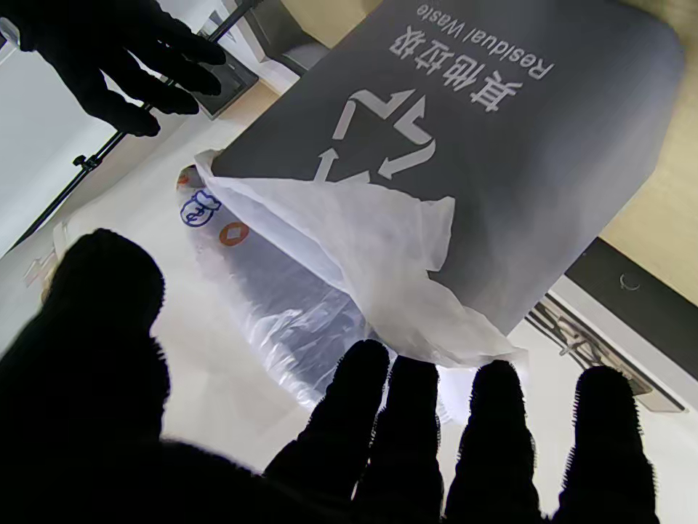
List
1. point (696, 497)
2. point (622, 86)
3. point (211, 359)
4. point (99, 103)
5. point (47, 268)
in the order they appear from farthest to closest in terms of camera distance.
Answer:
point (47, 268), point (211, 359), point (696, 497), point (99, 103), point (622, 86)

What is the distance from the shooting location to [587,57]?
0.647ft

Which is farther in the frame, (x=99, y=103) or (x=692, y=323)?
(x=692, y=323)

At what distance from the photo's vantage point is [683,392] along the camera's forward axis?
44.7cm

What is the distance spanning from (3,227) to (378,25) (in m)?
1.382

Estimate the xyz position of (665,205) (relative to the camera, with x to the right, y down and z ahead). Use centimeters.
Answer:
(26.3, -4.7, 32.3)

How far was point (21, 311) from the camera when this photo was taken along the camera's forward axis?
85.3 cm

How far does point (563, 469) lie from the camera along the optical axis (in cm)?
45.5

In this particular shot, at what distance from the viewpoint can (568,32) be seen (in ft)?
0.665

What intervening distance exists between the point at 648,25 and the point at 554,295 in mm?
390

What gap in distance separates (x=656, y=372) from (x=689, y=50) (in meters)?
0.402

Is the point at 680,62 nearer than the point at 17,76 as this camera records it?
Yes

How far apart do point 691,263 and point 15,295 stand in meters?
1.193

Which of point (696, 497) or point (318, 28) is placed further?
point (318, 28)

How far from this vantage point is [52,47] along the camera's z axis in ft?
0.926

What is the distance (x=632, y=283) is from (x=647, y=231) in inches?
5.71

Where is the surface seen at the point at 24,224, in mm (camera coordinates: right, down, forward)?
(-965, -111, 1186)

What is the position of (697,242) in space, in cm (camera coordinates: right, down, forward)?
(29.8, -1.6, 33.1)

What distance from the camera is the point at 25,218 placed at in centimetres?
118.1

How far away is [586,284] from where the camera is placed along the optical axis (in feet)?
1.707

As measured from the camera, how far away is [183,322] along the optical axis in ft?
2.087

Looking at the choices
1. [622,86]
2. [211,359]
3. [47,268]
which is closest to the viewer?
[622,86]

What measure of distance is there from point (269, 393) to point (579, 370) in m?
0.399
